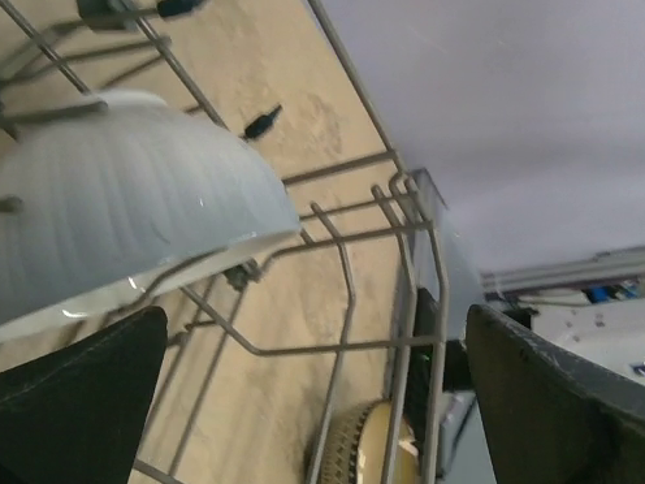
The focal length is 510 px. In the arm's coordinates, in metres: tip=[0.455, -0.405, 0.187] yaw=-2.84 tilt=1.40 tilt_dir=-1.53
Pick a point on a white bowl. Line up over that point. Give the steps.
White bowl: at (103, 214)
Where the gripper would land: (18, 368)
Offset right in the image ~ -0.049 m, after correcting for the viewing angle (in raw pixels, the point is right of the landing spot)
Offset up in the image ~ 0.023 m
Image right, in the arm's axes = (cos(yaw), sin(yaw)) = (cos(-2.84), sin(-2.84)) = (-0.955, -0.297)
Image up, in the arm's axes = (-sin(yaw), cos(yaw)) = (0.297, -0.955)
Move = offset right * image right + offset up * image up = -0.049 * (-0.955, -0.297) + 0.023 * (0.297, -0.955) = (0.054, -0.007) m
New position = tip + move = (0.455, -0.405) + (0.054, -0.007) = (0.509, -0.412) m
Distance to move = sqrt(0.054**2 + (-0.007)**2) = 0.054 m
Already lined up (within 0.02 m)? 0.054 >= 0.02, so no
